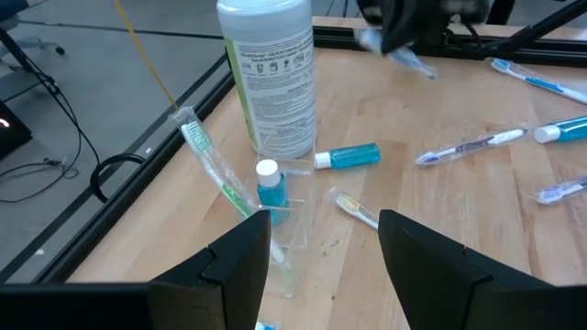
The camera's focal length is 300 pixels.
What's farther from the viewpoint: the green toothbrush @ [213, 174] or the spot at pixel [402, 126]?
The spot at pixel [402, 126] is further.
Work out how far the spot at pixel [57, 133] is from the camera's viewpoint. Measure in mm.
About 1970 millimetres.
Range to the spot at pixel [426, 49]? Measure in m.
Depth: 0.593 metres.
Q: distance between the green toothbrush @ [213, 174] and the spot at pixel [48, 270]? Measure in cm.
Around 23.5 centimetres, point to point.
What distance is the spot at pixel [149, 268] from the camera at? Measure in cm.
Maybe 33.6 centimetres.
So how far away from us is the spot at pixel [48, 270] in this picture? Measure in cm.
About 32.6 centimetres.
